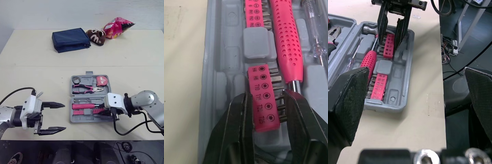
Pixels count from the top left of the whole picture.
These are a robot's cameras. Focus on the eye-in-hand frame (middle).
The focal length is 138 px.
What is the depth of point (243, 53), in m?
0.117
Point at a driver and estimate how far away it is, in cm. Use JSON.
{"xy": [285, 37], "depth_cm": 12.0}
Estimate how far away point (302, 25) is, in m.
0.135
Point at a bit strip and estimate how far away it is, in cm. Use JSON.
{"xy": [262, 82], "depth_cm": 10.0}
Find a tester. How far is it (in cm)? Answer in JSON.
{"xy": [318, 48], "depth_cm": 12.6}
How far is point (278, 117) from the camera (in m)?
0.091
